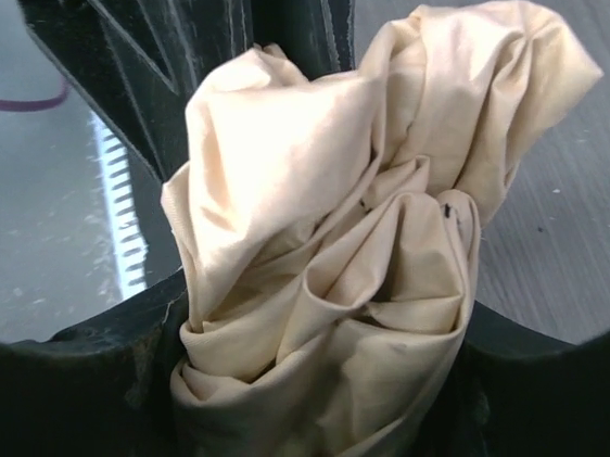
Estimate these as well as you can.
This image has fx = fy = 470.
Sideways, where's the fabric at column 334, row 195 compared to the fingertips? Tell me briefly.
Just about 0.2 inches right.
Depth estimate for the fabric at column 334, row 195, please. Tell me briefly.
Its depth is about 2.7 inches.
